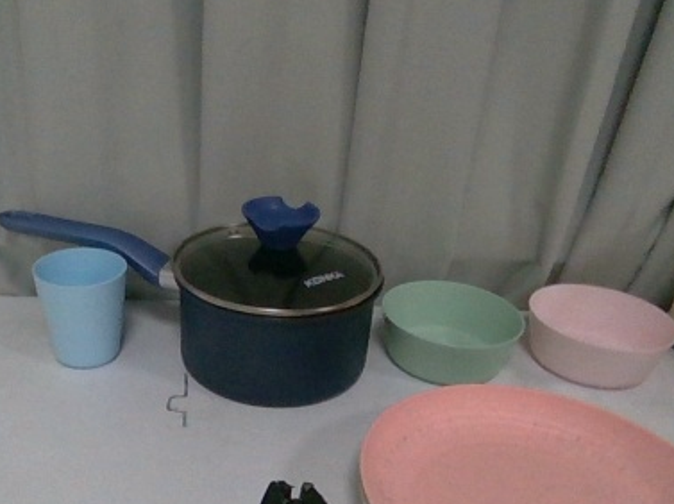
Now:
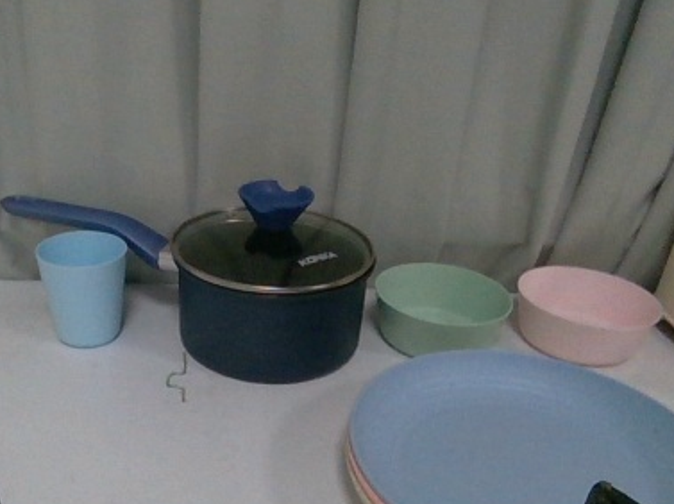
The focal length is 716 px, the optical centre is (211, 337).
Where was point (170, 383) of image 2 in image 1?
[171, 406]
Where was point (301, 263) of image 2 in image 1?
[306, 283]
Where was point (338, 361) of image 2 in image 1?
[344, 384]
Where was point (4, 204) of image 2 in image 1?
[0, 219]
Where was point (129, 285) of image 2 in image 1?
[129, 302]
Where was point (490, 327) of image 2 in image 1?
[501, 349]
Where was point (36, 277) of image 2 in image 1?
[33, 294]
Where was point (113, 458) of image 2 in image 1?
[111, 487]
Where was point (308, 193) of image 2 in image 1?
[314, 211]
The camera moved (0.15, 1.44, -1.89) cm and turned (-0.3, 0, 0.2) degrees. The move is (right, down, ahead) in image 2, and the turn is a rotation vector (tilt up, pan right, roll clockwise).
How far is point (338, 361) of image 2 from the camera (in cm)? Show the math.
In image 1: (344, 384)
Lens distortion: small
With the camera's turn undone = (344, 384) rotated by (0.3, 0, -0.2) degrees = (344, 380)
Parallax in y = 380 - 361 = 19 px
Pixels from centre = 380 - 337 = 43 px
Depth = (focal length × move down - pixels from centre × move ahead) / parallax = (716 × 1.44 - 43 × (-1.89)) / 19 = (1031.04 - (-81.27)) / 19 = 1112.31 / 19 = 58.5 cm
